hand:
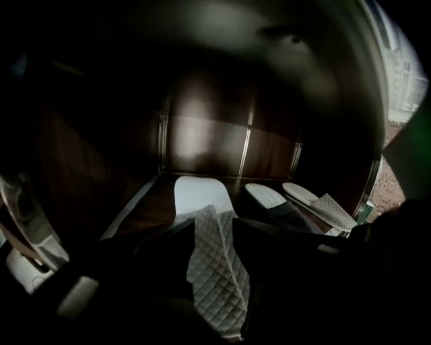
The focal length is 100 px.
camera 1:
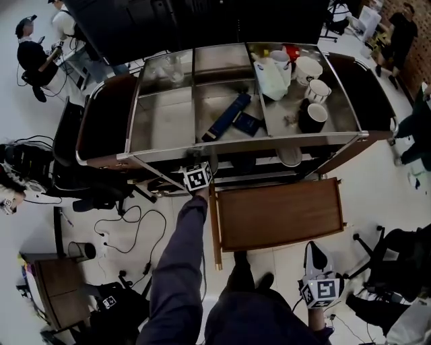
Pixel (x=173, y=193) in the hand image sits 29.6 centimetres from the camera.
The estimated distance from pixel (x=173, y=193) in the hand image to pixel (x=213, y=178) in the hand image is 20.2 centimetres.
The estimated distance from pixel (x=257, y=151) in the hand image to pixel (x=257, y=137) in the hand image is 7.3 centimetres.
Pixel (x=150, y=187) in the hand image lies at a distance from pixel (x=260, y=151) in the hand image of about 50.2 centimetres.
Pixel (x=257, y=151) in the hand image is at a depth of 48.2 centimetres.
